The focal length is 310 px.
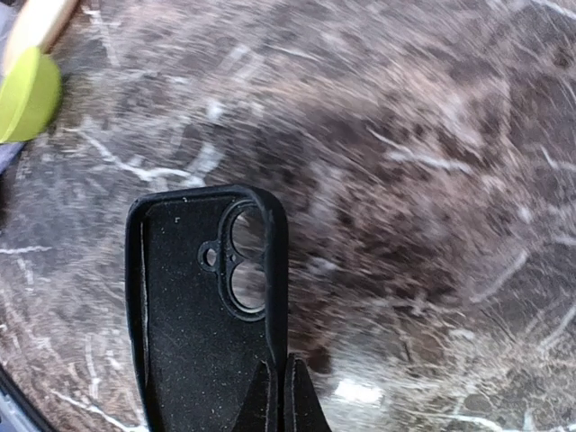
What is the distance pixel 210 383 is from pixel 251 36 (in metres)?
0.207

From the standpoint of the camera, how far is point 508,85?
0.133m

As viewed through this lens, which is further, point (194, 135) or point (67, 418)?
point (67, 418)

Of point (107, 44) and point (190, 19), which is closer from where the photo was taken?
point (190, 19)

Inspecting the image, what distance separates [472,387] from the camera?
0.131 meters

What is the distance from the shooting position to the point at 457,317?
0.139 metres

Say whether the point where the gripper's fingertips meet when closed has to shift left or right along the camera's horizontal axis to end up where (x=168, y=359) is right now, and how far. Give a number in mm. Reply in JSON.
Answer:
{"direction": "left", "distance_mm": 50}

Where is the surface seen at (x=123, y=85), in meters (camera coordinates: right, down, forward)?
(-0.134, -0.113, 0.226)

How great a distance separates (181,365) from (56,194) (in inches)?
9.42

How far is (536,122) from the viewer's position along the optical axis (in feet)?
0.417

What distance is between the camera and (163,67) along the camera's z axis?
0.695ft

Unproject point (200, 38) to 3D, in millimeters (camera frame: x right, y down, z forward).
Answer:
(-60, -135, 202)

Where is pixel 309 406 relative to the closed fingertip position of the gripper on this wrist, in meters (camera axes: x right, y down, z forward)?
(0.007, -0.004, -0.025)

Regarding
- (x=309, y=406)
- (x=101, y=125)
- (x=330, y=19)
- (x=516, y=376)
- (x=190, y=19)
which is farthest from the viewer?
(x=101, y=125)

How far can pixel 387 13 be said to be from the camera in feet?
0.518

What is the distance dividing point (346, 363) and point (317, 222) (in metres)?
0.081

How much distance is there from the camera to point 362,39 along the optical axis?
0.163 m

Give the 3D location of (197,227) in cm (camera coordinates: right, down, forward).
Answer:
(-3.2, 0.4, 11.7)

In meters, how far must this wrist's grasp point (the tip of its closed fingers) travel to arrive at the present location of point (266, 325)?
0.018

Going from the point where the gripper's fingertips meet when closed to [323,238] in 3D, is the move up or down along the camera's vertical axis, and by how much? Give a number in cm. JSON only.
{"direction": "up", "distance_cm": 4.0}

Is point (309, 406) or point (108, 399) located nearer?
point (309, 406)

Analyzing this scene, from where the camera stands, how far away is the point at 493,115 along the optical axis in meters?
0.136

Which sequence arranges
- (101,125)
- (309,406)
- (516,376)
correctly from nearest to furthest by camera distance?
(309,406), (516,376), (101,125)

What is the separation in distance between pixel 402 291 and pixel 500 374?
8.1 cm

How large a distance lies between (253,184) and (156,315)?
0.093 meters

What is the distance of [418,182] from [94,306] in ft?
0.853

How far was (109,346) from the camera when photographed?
8.55 inches
